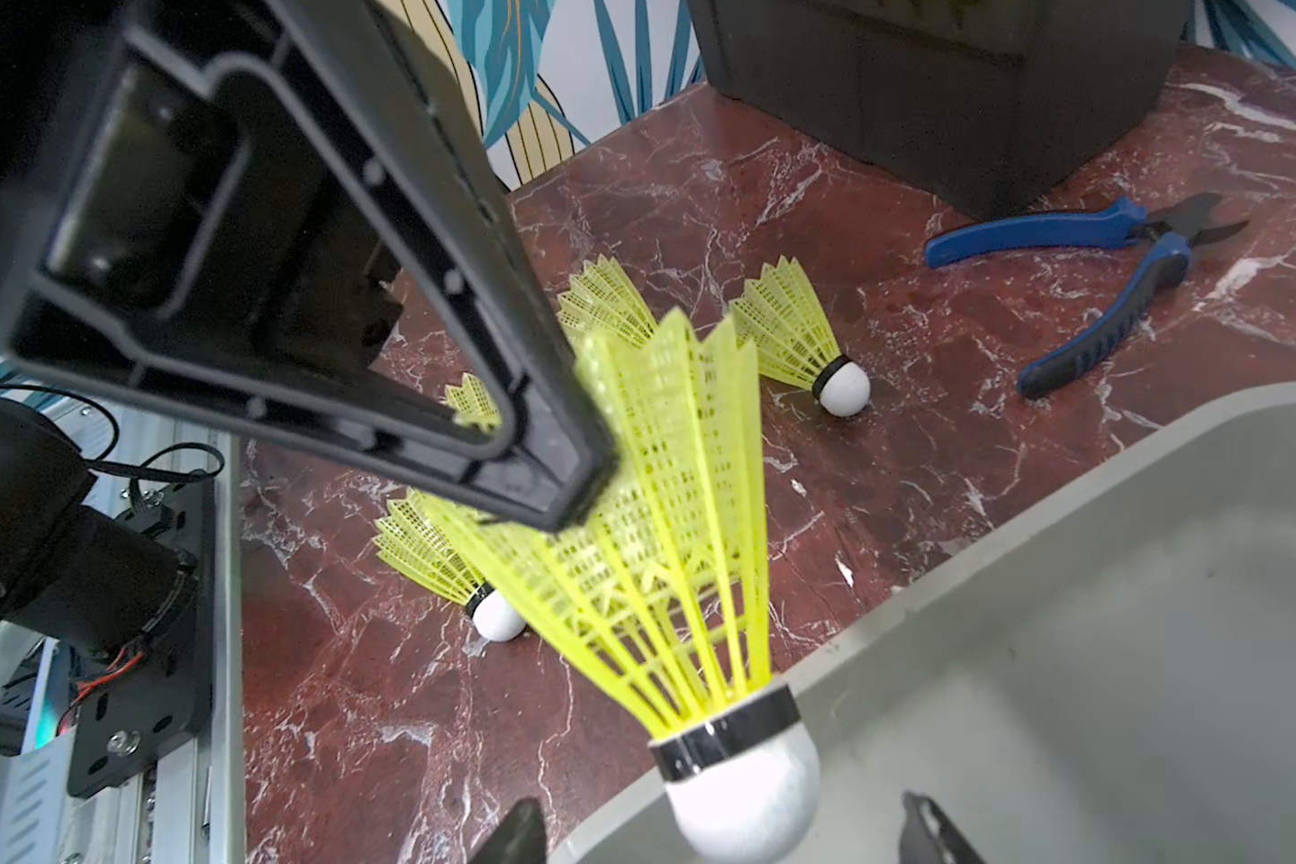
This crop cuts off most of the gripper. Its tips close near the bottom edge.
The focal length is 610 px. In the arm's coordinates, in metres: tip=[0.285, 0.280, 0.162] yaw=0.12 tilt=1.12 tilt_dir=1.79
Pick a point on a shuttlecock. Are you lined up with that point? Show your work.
Shuttlecock: pixel (673, 549)
Going straight down, the gripper lands at: (722, 828)
Offset right in the picture ≈ -0.003 m
Offset up in the picture ≈ 0.034 m
Picture right, in the arm's axes = (cos(yaw), sin(yaw)) = (cos(0.12), sin(0.12)) = (0.993, 0.120)
Picture up, in the arm's axes = (-sin(yaw), cos(yaw)) = (-0.120, 0.993)
Move = offset right × picture right + offset up × picture up = -0.003 × (0.993, 0.120) + 0.034 × (-0.120, 0.993) = (-0.007, 0.033) m
New position = tip + move = (0.285, 0.280) + (-0.007, 0.033) = (0.278, 0.313) m
Length of the move = √((-0.007)² + 0.033²) = 0.034 m
Lined up (within 0.02 m)? 0.034 ≥ 0.02, so no
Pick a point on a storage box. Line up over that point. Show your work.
Storage box: pixel (1272, 604)
Going straight down, the gripper lands at: (722, 828)
Offset right in the picture ≈ 0.176 m
Offset up in the picture ≈ 0.083 m
Picture right, in the arm's axes = (cos(yaw), sin(yaw)) = (cos(0.12), sin(0.12)) = (0.993, 0.120)
Picture up, in the arm's axes = (-sin(yaw), cos(yaw)) = (-0.120, 0.993)
Move = offset right × picture right + offset up × picture up = 0.176 × (0.993, 0.120) + 0.083 × (-0.120, 0.993) = (0.165, 0.104) m
New position = tip + move = (0.285, 0.280) + (0.165, 0.104) = (0.450, 0.384) m
Length of the move = √(0.165² + 0.104²) = 0.195 m
Already lined up (within 0.02 m)? 0.195 ≥ 0.02, so no
